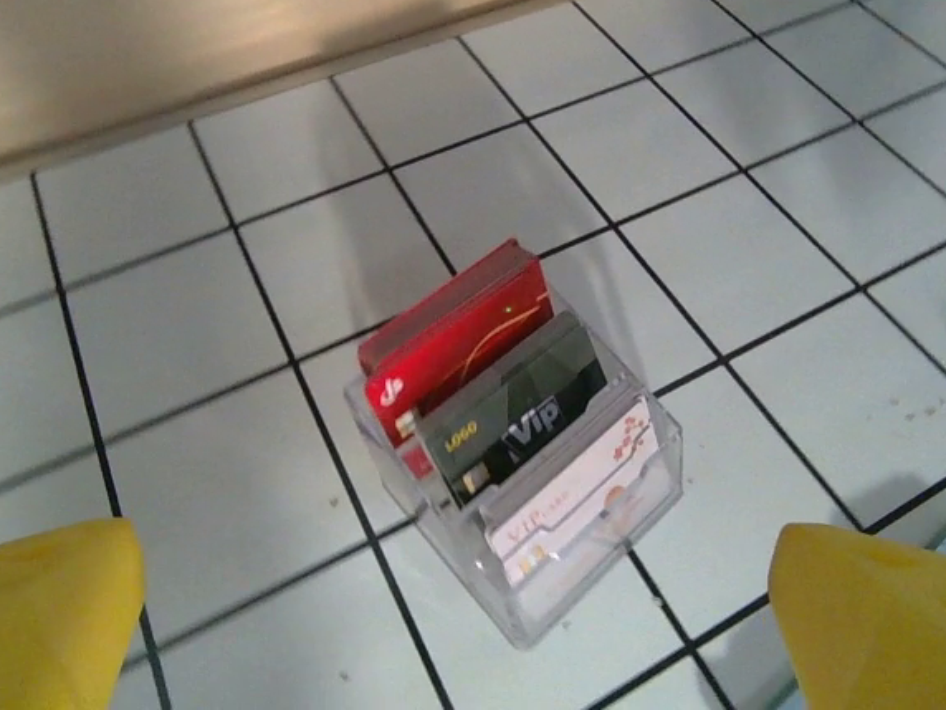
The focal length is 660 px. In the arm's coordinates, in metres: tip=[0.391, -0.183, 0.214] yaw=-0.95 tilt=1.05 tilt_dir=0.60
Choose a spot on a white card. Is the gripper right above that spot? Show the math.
White card: pixel (574, 487)
Going straight down, the gripper lands at: (431, 681)
Offset right in the picture ≈ 0.056 m
Offset up in the picture ≈ 0.066 m
Picture right, in the arm's axes = (cos(yaw), sin(yaw)) = (cos(-0.95), sin(-0.95)) = (0.582, -0.813)
Picture up, in the arm's axes = (-sin(yaw), cos(yaw)) = (0.813, 0.582)
Move = offset right × picture right + offset up × picture up = 0.056 × (0.582, -0.813) + 0.066 × (0.813, 0.582) = (0.086, -0.007) m
New position = tip + move = (0.391, -0.183) + (0.086, -0.007) = (0.477, -0.190) m
Distance to move = √(0.086² + (-0.007)²) = 0.086 m
Lined up (within 0.02 m)? 0.086 ≥ 0.02, so no
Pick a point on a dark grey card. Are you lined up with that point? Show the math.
Dark grey card: pixel (525, 404)
Going straight down, the gripper lands at: (431, 681)
Offset right in the picture ≈ 0.037 m
Offset up in the picture ≈ 0.098 m
Picture right, in the arm's axes = (cos(yaw), sin(yaw)) = (cos(-0.95), sin(-0.95)) = (0.582, -0.813)
Picture up, in the arm's axes = (-sin(yaw), cos(yaw)) = (0.813, 0.582)
Move = offset right × picture right + offset up × picture up = 0.037 × (0.582, -0.813) + 0.098 × (0.813, 0.582) = (0.101, 0.027) m
New position = tip + move = (0.391, -0.183) + (0.101, 0.027) = (0.492, -0.156) m
Distance to move = √(0.101² + 0.027²) = 0.105 m
Lined up (within 0.02 m)? 0.105 ≥ 0.02, so no
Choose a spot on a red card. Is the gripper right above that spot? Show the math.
Red card: pixel (449, 336)
Going straight down, the gripper lands at: (431, 681)
Offset right in the picture ≈ 0.005 m
Offset up in the picture ≈ 0.115 m
Picture right, in the arm's axes = (cos(yaw), sin(yaw)) = (cos(-0.95), sin(-0.95)) = (0.582, -0.813)
Picture up, in the arm's axes = (-sin(yaw), cos(yaw)) = (0.813, 0.582)
Move = offset right × picture right + offset up × picture up = 0.005 × (0.582, -0.813) + 0.115 × (0.813, 0.582) = (0.096, 0.063) m
New position = tip + move = (0.391, -0.183) + (0.096, 0.063) = (0.487, -0.120) m
Distance to move = √(0.096² + 0.063²) = 0.115 m
Lined up (within 0.02 m)? 0.115 ≥ 0.02, so no
